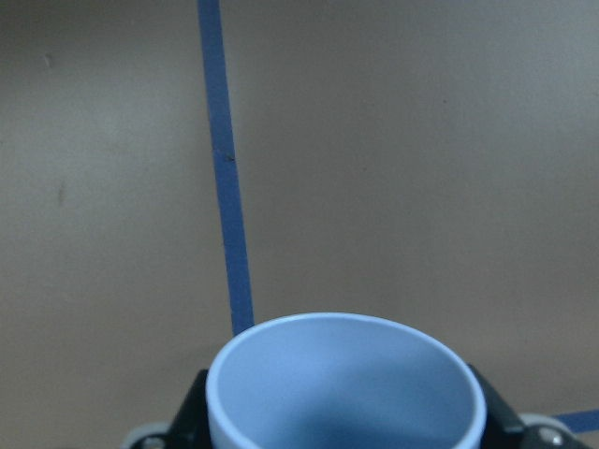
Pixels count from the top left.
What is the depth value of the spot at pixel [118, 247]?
19.4 cm
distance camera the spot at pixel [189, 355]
19.4 cm
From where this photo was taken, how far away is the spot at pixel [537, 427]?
10.6 cm
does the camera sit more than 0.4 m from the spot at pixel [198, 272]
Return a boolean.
False
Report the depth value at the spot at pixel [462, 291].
20.5 cm
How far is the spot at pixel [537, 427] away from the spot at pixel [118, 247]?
16.9 cm
